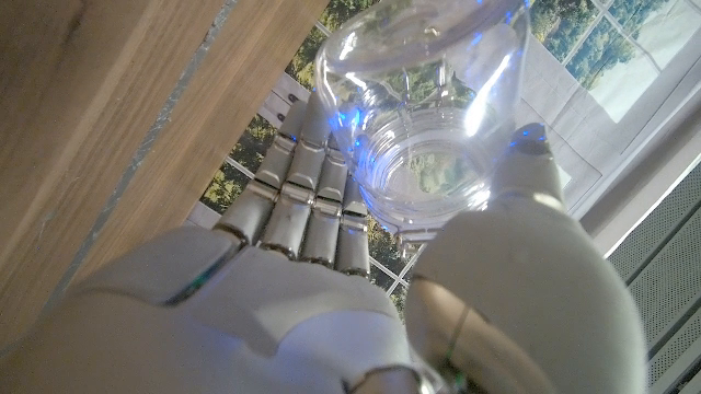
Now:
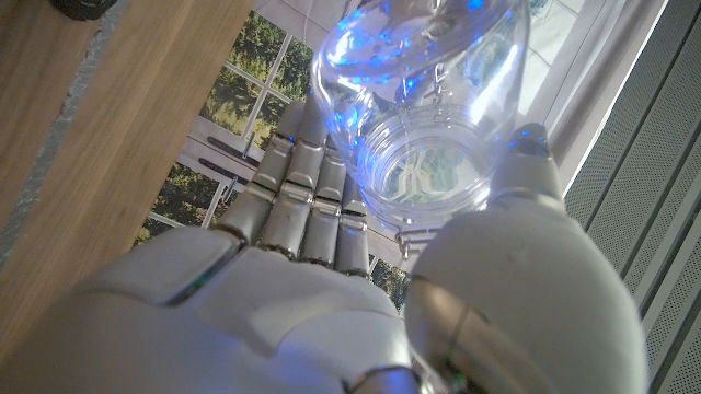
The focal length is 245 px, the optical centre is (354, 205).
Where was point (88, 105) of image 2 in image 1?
[221, 41]
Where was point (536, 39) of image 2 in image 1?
[649, 39]
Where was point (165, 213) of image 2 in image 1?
[241, 162]
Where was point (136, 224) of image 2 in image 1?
[217, 166]
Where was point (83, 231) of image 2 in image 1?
[186, 161]
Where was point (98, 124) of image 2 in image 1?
[221, 61]
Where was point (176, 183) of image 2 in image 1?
[255, 135]
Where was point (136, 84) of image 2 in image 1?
[255, 29]
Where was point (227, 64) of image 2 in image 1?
[318, 25]
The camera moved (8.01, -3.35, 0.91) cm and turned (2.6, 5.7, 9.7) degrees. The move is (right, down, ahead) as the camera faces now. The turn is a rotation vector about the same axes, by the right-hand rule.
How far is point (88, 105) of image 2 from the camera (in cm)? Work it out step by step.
In image 1: (221, 41)
Lens distortion: small, but non-square pixels can throw off triangulation
Estimated depth ≈ 27.0 cm
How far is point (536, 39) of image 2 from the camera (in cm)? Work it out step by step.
In image 1: (649, 39)
Lens distortion: small, but non-square pixels can throw off triangulation
Estimated depth ≈ 61.3 cm
